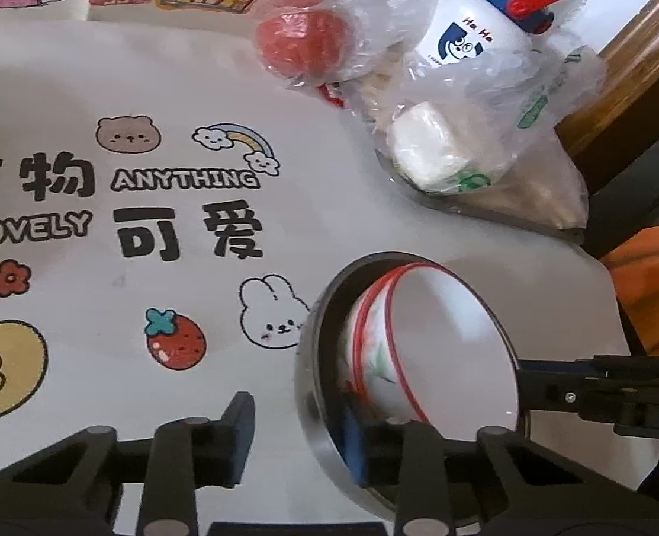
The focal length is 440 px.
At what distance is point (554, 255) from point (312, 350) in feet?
1.183

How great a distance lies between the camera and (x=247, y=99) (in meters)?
0.301

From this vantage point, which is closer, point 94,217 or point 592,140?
point 94,217

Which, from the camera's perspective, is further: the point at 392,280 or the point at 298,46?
the point at 298,46

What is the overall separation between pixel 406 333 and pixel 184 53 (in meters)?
0.261

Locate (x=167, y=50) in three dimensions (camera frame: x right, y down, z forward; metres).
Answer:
(-0.118, -0.165, 0.288)

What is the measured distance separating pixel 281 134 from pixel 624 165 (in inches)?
24.83

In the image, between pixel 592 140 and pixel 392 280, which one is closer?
pixel 392 280

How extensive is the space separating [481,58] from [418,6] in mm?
83

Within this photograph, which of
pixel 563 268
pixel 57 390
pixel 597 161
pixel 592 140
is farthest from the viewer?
pixel 597 161

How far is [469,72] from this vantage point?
308mm

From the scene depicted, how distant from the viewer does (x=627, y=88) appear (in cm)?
42.6

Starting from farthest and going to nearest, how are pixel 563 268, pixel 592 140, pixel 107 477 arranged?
pixel 592 140 > pixel 563 268 > pixel 107 477

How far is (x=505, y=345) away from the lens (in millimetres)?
195

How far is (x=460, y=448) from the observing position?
0.089 meters

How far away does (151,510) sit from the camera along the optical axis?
0.059 m

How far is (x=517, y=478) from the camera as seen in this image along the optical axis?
7.1 cm

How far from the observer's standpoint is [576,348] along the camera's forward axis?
0.357 meters

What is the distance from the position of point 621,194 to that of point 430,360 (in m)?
0.688

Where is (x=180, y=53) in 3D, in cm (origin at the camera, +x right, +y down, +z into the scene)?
(-10.9, -16.4, 29.4)

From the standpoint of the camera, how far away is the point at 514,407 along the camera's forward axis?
18.1 cm

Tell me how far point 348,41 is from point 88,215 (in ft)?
0.769

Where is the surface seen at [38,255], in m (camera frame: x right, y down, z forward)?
(-0.130, -0.007, 0.168)
